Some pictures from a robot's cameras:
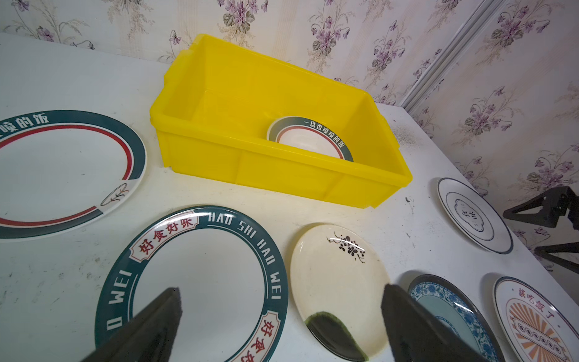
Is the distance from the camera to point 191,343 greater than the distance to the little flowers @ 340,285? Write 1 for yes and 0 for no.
0
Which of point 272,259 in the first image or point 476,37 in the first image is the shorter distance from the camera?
Point 272,259 in the first image.
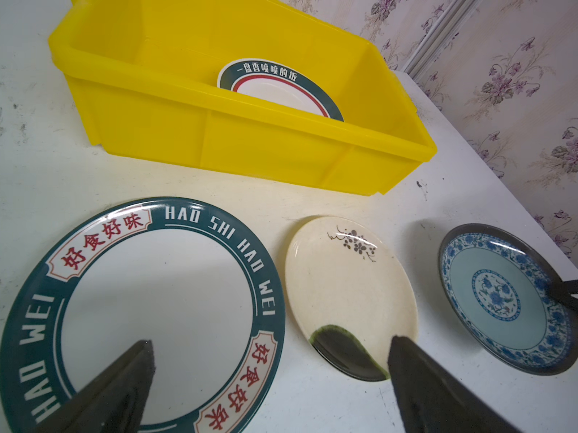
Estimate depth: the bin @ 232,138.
23.1 cm.
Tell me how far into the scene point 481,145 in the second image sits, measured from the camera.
67.6 cm.
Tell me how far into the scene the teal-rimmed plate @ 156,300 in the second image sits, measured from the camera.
18.4 cm.
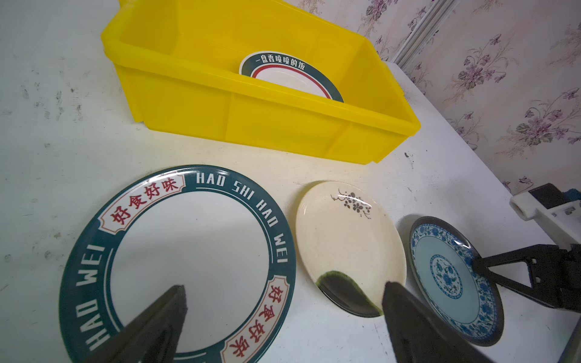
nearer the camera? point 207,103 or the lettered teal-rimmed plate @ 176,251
The lettered teal-rimmed plate @ 176,251.
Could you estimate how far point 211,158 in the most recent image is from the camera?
25.6 cm.
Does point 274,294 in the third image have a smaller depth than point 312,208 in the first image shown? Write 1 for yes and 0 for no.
1
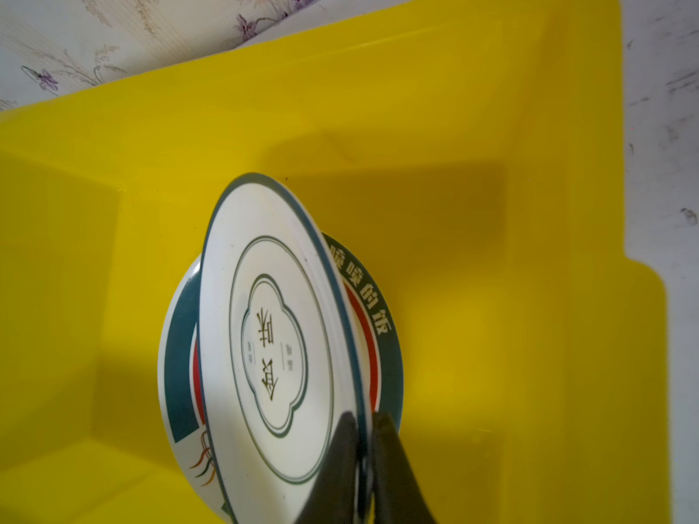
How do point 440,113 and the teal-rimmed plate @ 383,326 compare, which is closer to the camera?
Point 440,113.
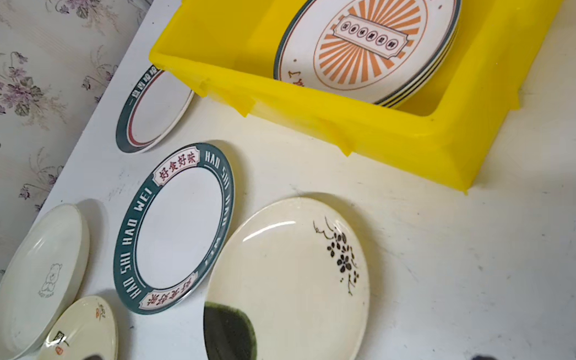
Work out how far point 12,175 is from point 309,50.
61.4 cm.
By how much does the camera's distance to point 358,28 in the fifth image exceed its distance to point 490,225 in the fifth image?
10.8 cm.
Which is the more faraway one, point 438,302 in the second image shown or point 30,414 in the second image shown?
Point 438,302 in the second image shown.
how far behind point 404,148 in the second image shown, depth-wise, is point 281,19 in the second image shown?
8.3 cm.
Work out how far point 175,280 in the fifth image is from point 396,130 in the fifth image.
27.9 cm.
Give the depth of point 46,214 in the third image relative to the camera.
17.2 cm.
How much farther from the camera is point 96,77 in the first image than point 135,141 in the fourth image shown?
16.4 cm.
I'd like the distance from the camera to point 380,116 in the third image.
25.8 cm.
